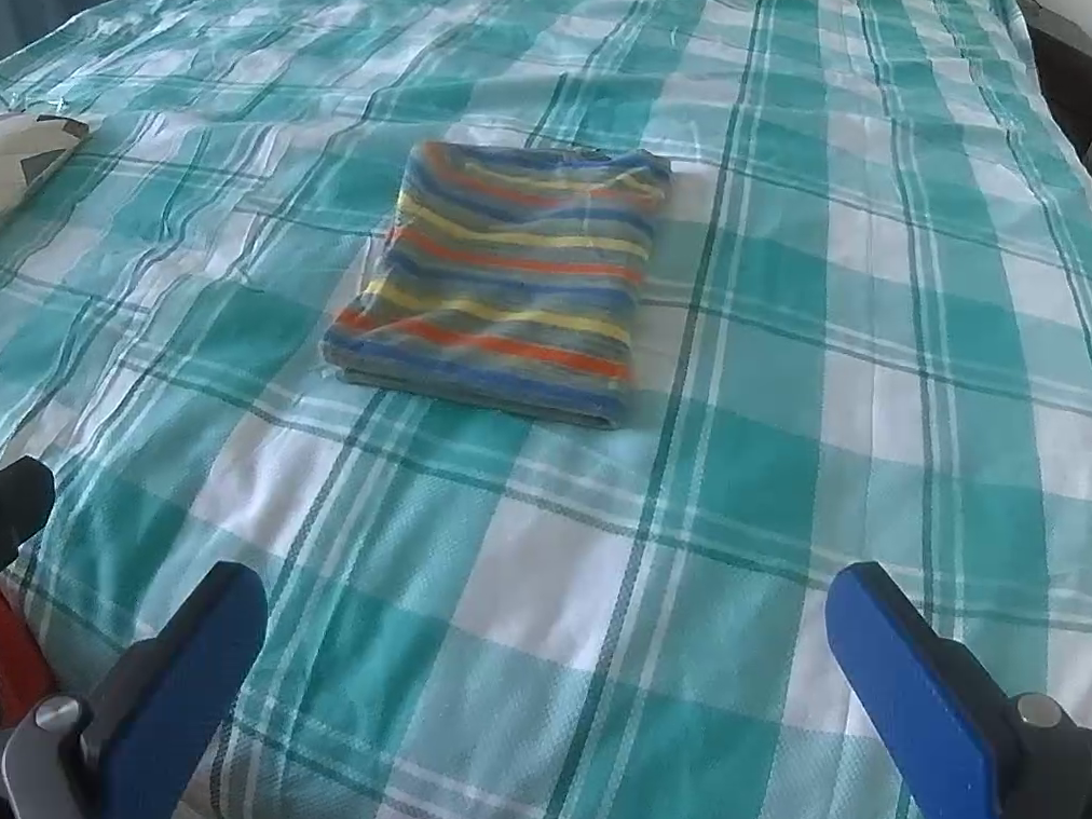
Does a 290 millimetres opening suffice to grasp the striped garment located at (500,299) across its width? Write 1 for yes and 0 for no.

1

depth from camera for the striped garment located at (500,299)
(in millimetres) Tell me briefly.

433 millimetres.

